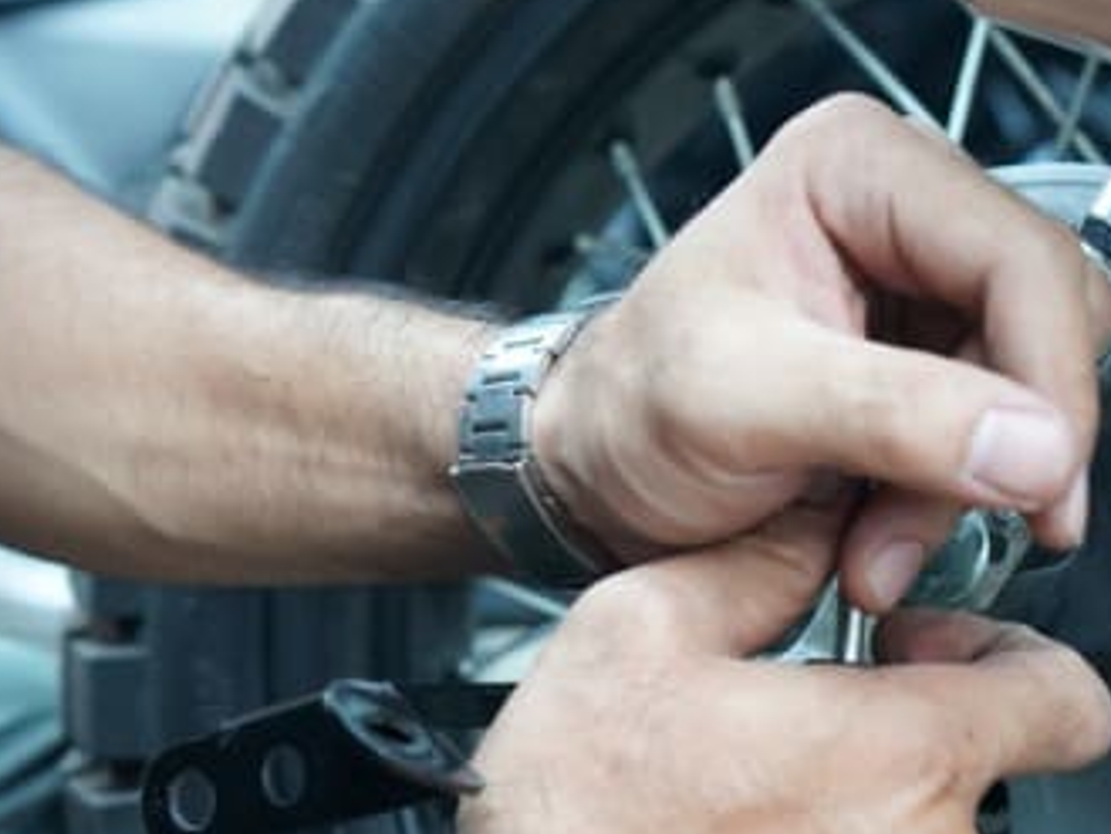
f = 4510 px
Estimate the camera's range to the wristwatch at x=511, y=454. (in cm) No need to be exact. -> From the viewpoint of this photo, the wristwatch at x=511, y=454 is 121 cm away.
